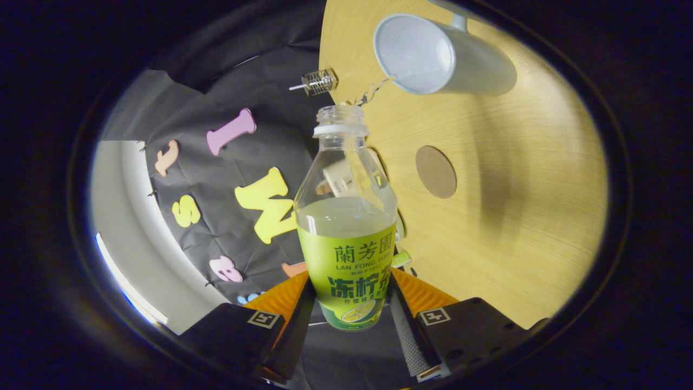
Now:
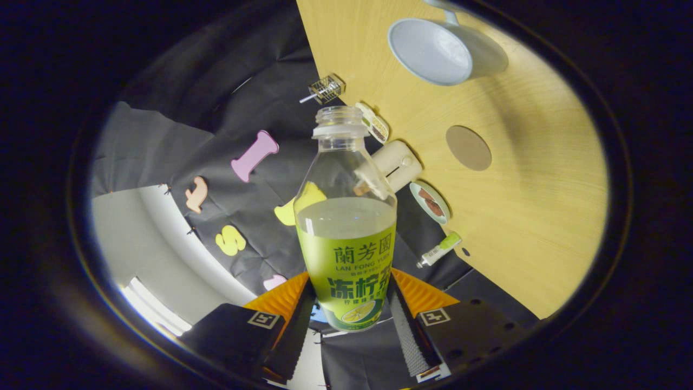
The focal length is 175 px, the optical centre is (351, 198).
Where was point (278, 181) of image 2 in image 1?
[246, 161]
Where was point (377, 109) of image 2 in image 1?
hidden
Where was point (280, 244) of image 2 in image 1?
[232, 225]
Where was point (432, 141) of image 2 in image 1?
[402, 157]
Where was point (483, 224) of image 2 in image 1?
[433, 250]
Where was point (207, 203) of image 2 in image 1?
[173, 168]
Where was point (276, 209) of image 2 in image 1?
[237, 189]
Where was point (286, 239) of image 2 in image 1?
[239, 221]
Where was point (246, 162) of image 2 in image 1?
[220, 136]
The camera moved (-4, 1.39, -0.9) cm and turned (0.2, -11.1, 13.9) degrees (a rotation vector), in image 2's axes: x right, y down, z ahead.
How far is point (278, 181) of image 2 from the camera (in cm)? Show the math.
In image 1: (246, 161)
Lens distortion: too large to triangulate
Depth by eye ≈ 77.9 cm
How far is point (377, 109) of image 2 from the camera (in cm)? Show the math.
In image 1: hidden, so can't triangulate
Depth by eye ≈ 52.1 cm
